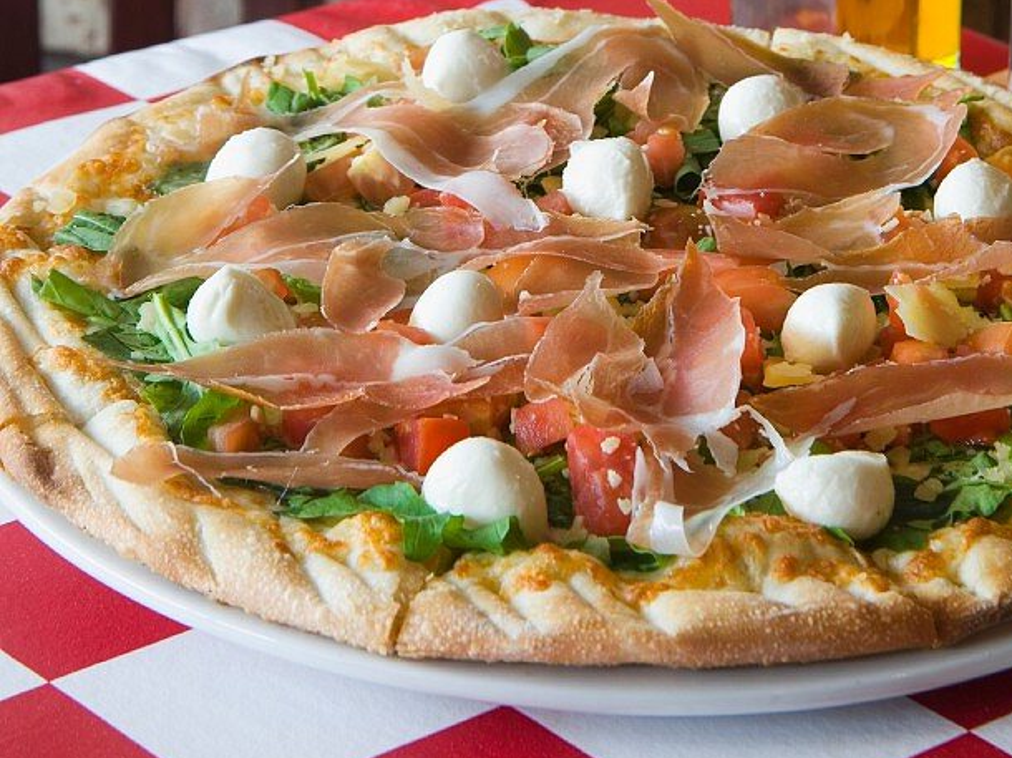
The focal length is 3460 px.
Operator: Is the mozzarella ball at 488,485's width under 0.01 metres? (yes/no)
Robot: no
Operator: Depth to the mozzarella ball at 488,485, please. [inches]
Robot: 33.7 inches
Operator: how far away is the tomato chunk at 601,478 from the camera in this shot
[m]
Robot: 0.869 metres
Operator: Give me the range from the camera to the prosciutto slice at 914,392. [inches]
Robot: 35.1 inches
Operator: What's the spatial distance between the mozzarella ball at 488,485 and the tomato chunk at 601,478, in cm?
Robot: 3.1 centimetres
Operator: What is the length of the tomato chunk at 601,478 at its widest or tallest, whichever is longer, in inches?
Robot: 1.1 inches
